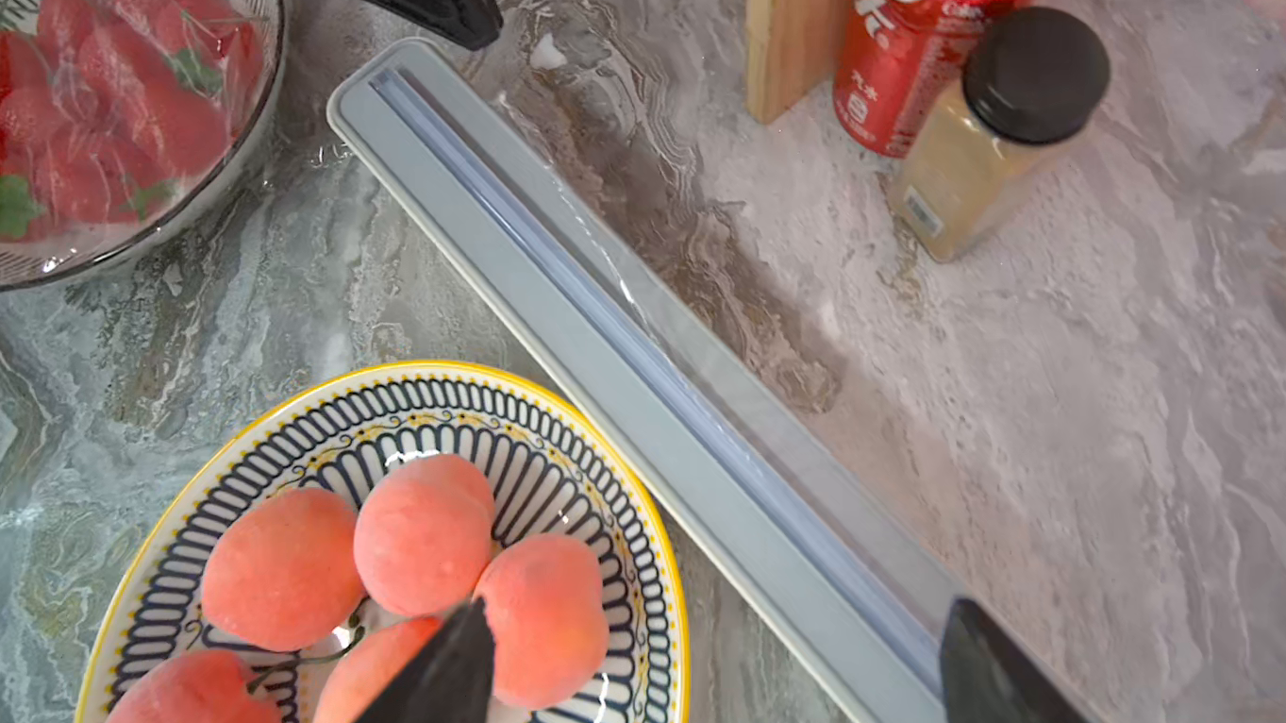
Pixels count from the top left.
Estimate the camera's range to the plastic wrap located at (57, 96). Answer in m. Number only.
0.283
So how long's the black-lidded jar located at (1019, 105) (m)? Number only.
0.100
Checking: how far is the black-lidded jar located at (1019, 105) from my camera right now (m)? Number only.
0.198
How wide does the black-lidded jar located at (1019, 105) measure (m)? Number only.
0.042
